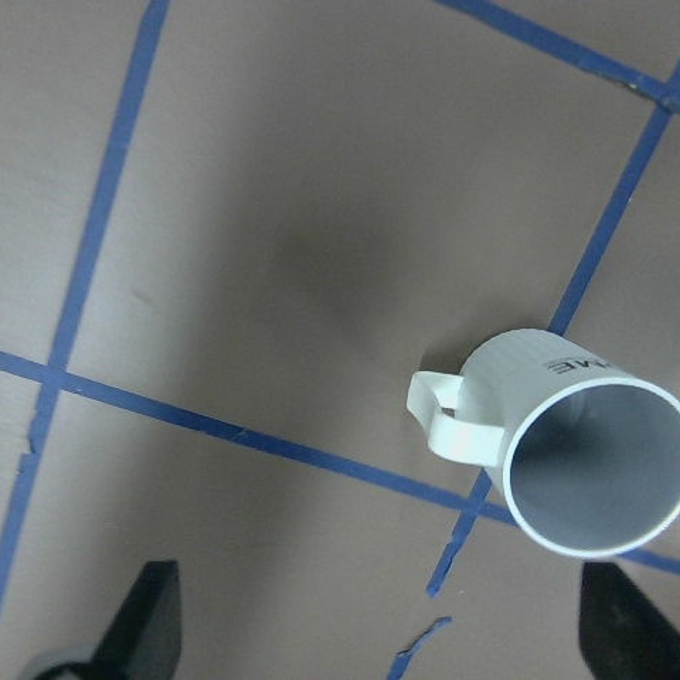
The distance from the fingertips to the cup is 23.8 centimeters.
